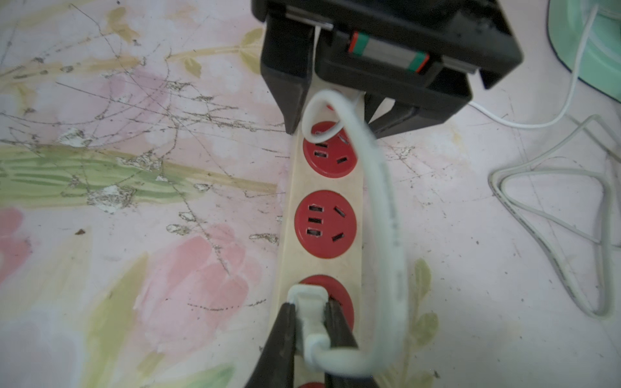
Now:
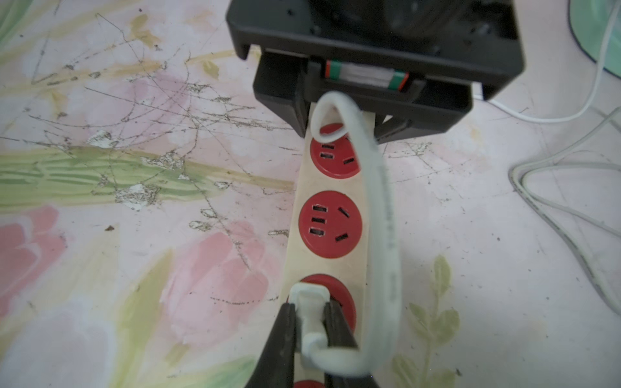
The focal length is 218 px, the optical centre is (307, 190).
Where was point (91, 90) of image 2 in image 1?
[63, 85]
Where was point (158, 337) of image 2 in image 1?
[131, 346]
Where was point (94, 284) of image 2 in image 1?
[62, 291]
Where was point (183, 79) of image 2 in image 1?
[163, 76]
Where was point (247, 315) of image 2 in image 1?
[225, 322]
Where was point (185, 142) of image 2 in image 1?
[164, 142]
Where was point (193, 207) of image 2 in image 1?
[171, 210]
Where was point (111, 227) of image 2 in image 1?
[81, 231]
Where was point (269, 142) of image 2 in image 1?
[252, 143]
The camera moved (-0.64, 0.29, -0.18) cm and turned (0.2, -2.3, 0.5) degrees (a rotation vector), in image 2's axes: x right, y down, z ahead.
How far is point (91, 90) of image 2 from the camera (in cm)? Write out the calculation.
Match in image 1: (63, 85)
Lens distortion: small, but non-square pixels can throw off triangulation
Depth by eye ≈ 17.7 cm
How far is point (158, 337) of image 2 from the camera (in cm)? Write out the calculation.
Match in image 1: (131, 346)
Lens distortion: small, but non-square pixels can throw off triangulation
Depth by eye ≈ 13.3 cm
